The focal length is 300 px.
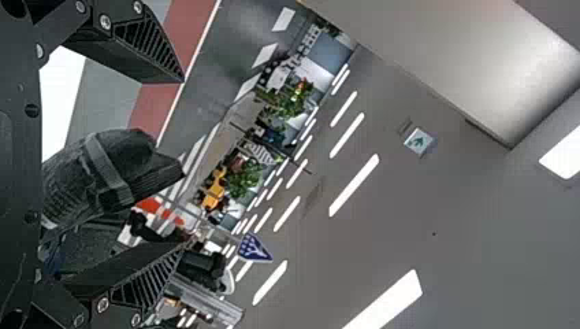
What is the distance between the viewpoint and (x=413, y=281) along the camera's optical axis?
7.694 feet

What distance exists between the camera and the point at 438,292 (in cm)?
207.4

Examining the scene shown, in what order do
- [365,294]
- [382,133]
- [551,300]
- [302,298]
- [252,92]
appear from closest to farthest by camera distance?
[551,300] < [365,294] < [302,298] < [382,133] < [252,92]

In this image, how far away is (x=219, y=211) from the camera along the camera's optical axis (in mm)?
8404

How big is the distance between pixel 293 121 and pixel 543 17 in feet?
18.882

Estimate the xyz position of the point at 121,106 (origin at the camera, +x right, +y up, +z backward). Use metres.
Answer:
(-1.272, 0.425, -2.207)

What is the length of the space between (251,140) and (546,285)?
6897 mm

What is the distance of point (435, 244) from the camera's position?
2.349 metres

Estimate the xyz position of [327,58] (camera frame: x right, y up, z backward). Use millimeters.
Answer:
(1014, 2874, -8117)

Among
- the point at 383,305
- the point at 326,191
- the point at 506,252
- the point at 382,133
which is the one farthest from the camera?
the point at 326,191

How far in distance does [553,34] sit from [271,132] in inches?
253.58

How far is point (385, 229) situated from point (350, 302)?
0.817 meters

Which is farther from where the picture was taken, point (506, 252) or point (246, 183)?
point (246, 183)

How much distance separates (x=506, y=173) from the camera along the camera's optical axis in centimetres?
208.3

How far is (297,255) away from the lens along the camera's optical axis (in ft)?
16.700

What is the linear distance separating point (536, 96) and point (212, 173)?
23.544ft

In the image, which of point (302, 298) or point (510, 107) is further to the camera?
point (302, 298)

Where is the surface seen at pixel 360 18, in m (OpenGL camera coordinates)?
(0.461, 0.954, -1.946)

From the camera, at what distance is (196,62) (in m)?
3.106

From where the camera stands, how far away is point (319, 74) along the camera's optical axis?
8.195 m

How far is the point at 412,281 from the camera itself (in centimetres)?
235.5

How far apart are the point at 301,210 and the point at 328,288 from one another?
2796 mm

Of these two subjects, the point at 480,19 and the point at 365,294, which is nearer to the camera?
the point at 480,19
